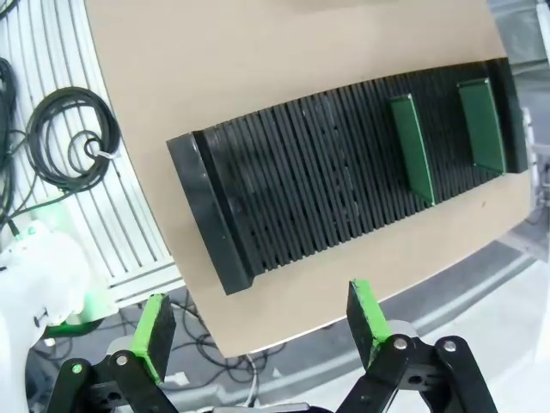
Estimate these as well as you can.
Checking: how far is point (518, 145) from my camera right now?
36.0 centimetres.

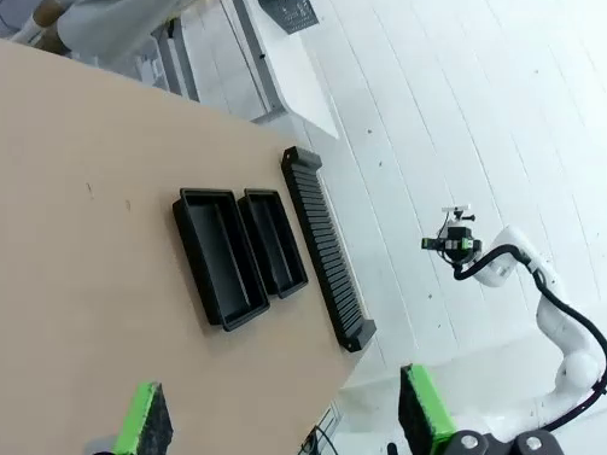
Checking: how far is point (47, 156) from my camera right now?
37.9 centimetres.

